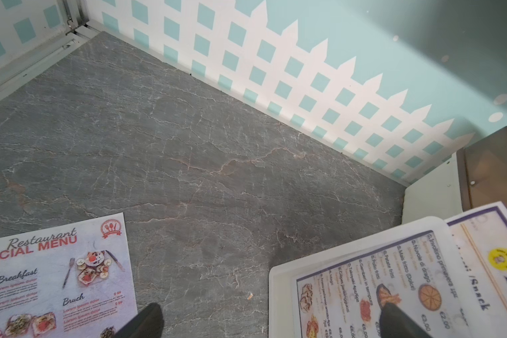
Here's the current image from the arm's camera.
Along where the gripper points, the separation between its tips and the menu at (40, 294) is 9.1 cm.
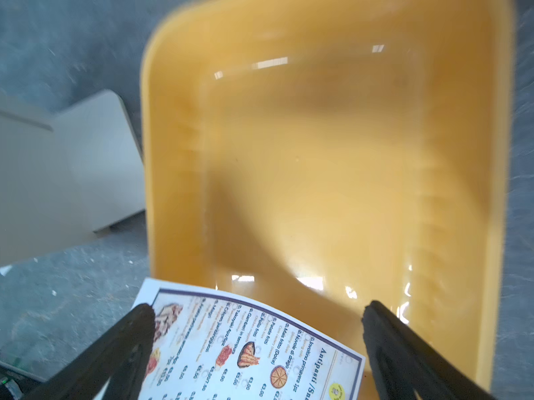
Along where the gripper points, the separation between its tips and the menu is 4.2 cm.
